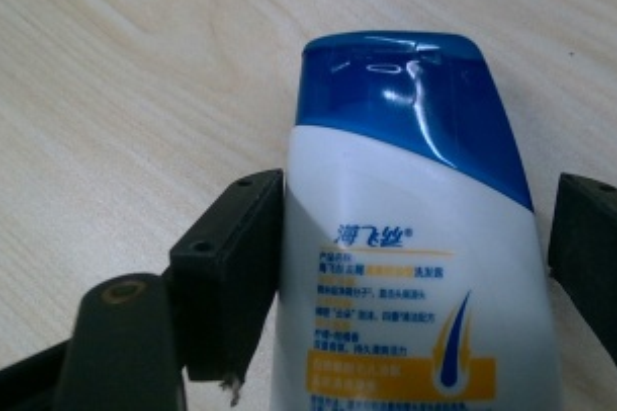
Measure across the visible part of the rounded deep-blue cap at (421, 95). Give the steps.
Physical size ≈ 4.6 cm
Opposite edges: (305, 53), (508, 127)
Size in pixels = √((508 − 305)² + (127 − 53)²) = 216 px
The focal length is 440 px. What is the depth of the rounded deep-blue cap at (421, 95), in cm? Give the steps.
Depth = focal length × physical size / size in pixels = 440 × 4.6 / 216 = 9.4 cm
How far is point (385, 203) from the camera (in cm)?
8.3
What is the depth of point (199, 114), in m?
0.127
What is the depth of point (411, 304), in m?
0.079
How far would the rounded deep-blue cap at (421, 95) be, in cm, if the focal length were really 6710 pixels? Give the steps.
Depth = focal length × physical size / size in pixels = 6710 × 4.6 / 216 = 142.9 cm
